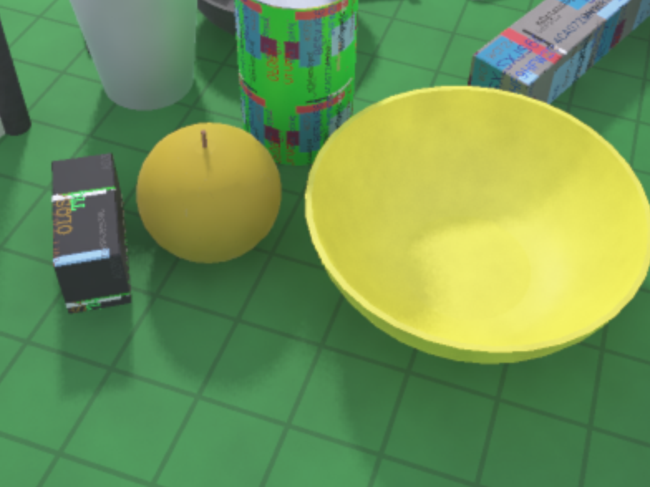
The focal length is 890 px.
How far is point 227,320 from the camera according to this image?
0.463 m

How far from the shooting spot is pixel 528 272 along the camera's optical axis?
47.8 cm

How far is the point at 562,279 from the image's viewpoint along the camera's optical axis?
1.538 ft

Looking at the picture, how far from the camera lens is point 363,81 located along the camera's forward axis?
1.897ft

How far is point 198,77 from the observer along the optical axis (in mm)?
578

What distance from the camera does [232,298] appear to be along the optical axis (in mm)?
471

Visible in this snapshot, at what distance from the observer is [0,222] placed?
0.501 metres

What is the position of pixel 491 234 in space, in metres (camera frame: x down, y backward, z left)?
(-0.005, -0.494, -0.093)

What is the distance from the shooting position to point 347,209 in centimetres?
47.8

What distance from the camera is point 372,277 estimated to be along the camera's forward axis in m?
0.467
